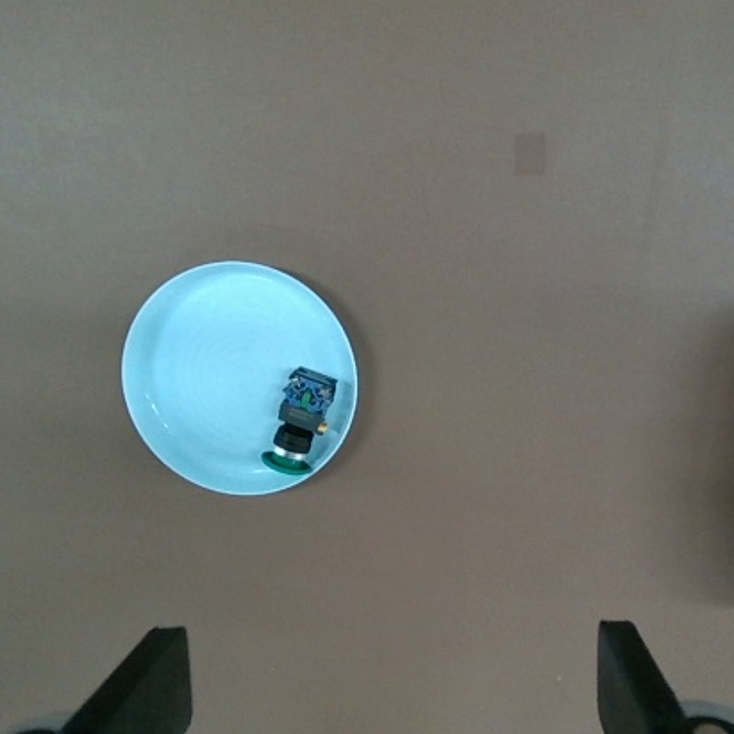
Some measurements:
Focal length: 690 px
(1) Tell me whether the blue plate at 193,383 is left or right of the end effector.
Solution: left
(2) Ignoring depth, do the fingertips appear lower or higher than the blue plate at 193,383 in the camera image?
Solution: lower
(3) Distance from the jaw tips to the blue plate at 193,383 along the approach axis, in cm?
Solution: about 38.7 cm
